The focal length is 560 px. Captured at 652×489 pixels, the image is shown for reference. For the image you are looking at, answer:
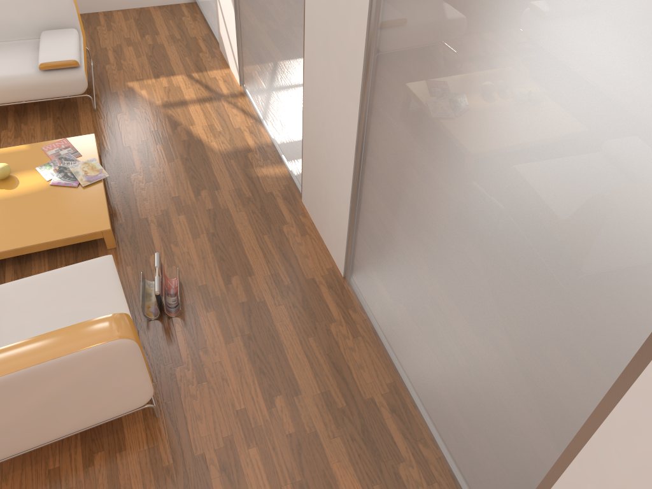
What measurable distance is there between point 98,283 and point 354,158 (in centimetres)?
133

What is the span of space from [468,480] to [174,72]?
3930 millimetres

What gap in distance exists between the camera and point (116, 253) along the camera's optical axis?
3.25m

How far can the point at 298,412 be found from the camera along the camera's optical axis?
2.59 metres

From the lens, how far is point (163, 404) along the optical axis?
2.59 m

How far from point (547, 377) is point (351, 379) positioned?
1.23 m

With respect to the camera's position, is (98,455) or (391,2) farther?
(98,455)

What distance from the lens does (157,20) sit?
5487 millimetres

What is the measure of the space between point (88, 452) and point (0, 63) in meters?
3.03

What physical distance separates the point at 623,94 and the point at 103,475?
91.3 inches

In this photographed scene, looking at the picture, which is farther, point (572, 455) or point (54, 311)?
point (54, 311)

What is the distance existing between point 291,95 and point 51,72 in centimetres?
187

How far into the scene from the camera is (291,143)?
364cm

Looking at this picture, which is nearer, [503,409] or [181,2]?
[503,409]

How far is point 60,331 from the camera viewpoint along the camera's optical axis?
81.0 inches

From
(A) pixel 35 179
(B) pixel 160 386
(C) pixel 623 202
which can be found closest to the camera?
(C) pixel 623 202

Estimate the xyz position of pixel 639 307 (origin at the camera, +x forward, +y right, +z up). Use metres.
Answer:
(1.26, 0.70, -0.14)

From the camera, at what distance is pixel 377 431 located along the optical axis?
2.54m

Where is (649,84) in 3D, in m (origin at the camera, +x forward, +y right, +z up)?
(1.11, 0.63, 0.31)

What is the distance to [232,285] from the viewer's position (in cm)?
312

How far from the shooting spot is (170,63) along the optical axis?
4.89m

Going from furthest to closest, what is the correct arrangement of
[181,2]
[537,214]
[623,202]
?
[181,2] > [537,214] > [623,202]

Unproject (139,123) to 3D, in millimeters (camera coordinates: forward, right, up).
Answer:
(4207, -1388, 899)
